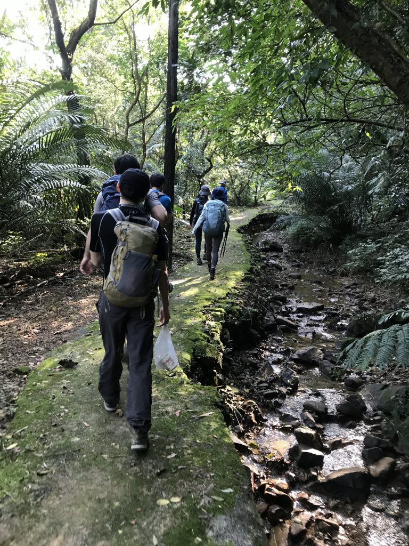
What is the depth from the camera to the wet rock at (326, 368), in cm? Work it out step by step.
Edge pixels: (326, 360), (326, 377)
Actual size parallel to the image plane: about 25.6 cm
Size in pixels = 377 - 360 = 17 px
Focal length: about 350 px
Depth = focal length * actual size / size in pixels = 350 * 25.6 / 17 = 527.1 cm
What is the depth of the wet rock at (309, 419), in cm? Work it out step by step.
Edge pixels: (301, 412), (316, 428)
Actual size parallel to the image plane: about 24.9 cm
Size in pixels = sqrt((316 - 301)^2 + (428 - 412)^2) = 22 px
Depth = focal length * actual size / size in pixels = 350 * 24.9 / 22 = 396.1 cm
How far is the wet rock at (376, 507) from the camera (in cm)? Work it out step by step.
Edge pixels: (368, 502), (384, 511)
Actual size parallel to the image plane: about 15.8 cm
Size in pixels = sqrt((384 - 368)^2 + (511 - 502)^2) = 18 px
Depth = focal length * actual size / size in pixels = 350 * 15.8 / 18 = 307.2 cm
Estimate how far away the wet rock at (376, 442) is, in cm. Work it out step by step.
Edge pixels: (363, 442), (393, 446)
Actual size parallel to the image plane: about 31.3 cm
Size in pixels = sqrt((393 - 363)^2 + (446 - 442)^2) = 30 px
Depth = focal length * actual size / size in pixels = 350 * 31.3 / 30 = 365.2 cm
